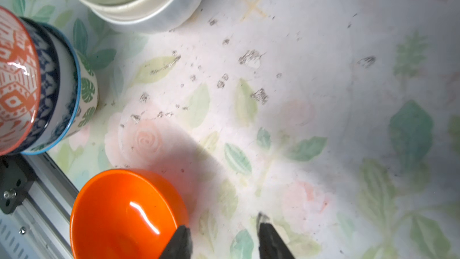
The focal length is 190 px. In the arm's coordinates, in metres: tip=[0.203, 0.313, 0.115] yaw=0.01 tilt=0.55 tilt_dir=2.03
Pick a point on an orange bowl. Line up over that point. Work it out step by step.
Orange bowl: at (129, 212)
Where the gripper would land: (245, 178)
Error right in the image: about -0.126 m
Error up in the image: about -0.040 m
Image right, in the arm's axes = (cos(yaw), sin(yaw)) = (cos(0.01), sin(0.01)) = (1.000, 0.010)
Image up, in the arm's axes = (-sin(yaw), cos(yaw)) = (-0.010, 1.000)
Move = error right * image right + error up * image up = -0.126 * (1.000, 0.010) + (-0.040) * (-0.010, 1.000) = (-0.126, -0.041) m
Target = tip + move = (0.203, 0.313) + (-0.126, -0.041) = (0.077, 0.272) m
Length of the move = sqrt((-0.126)^2 + (-0.041)^2) = 0.133 m
Lined up to begin with (within 0.02 m)? 0.133 >= 0.02, so no
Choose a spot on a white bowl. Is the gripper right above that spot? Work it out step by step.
White bowl: at (168, 17)
Where the gripper would land: (245, 178)
Error right in the image: about -0.053 m
Error up in the image: about 0.128 m
Image right, in the arm's axes = (cos(yaw), sin(yaw)) = (cos(0.01), sin(0.01)) = (1.000, 0.010)
Image up, in the arm's axes = (-sin(yaw), cos(yaw)) = (-0.010, 1.000)
Move = error right * image right + error up * image up = -0.053 * (1.000, 0.010) + 0.128 * (-0.010, 1.000) = (-0.054, 0.127) m
Target = tip + move = (0.203, 0.313) + (-0.054, 0.127) = (0.149, 0.440) m
Length of the move = sqrt((-0.054)^2 + 0.127^2) = 0.138 m
Lined up (within 0.02 m)? 0.138 >= 0.02, so no
